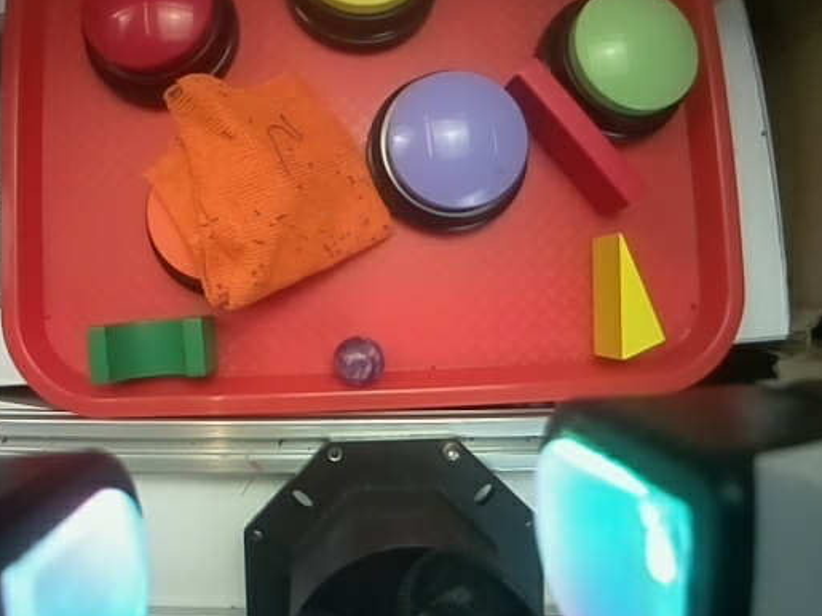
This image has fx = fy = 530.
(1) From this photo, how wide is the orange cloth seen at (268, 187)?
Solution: Maybe 10.1 cm.
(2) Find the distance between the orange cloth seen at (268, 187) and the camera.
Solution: 24.0 cm or so.
